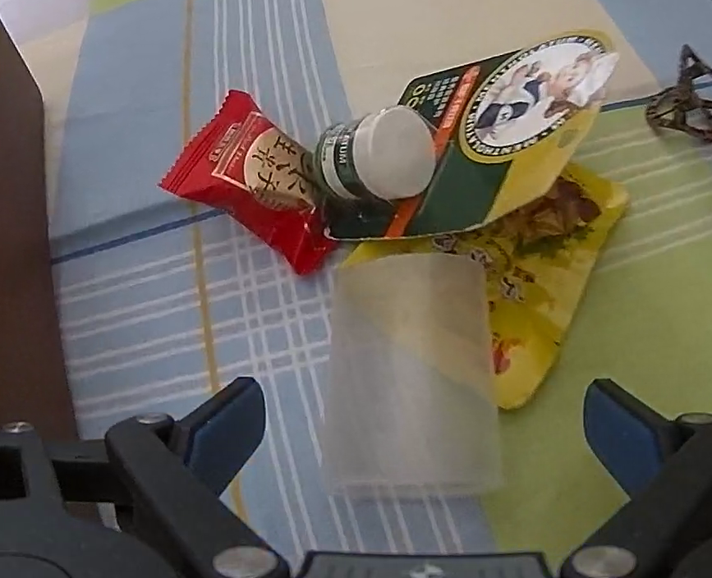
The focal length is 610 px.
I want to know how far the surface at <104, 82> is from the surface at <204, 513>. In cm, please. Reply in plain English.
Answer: The distance from the surface at <104, 82> to the surface at <204, 513> is 28.1 centimeters.
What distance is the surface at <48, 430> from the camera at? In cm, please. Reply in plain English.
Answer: From where the picture was taken, the surface at <48, 430> is about 18.1 centimeters away.
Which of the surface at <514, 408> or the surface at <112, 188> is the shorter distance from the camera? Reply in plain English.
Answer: The nearer to the camera, of the surface at <514, 408> and the surface at <112, 188>, is the surface at <514, 408>.
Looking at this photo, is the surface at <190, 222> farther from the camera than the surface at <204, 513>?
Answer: Yes.
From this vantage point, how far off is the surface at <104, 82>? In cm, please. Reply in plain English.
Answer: Looking through the camera, the surface at <104, 82> is about 29.1 centimeters away.
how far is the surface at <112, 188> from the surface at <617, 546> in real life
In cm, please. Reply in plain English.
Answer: The actual distance between the surface at <617, 546> and the surface at <112, 188> is close to 25.1 centimeters.
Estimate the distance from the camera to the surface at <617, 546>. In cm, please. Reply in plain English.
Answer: The z-distance from the camera to the surface at <617, 546> is 6.2 centimeters.
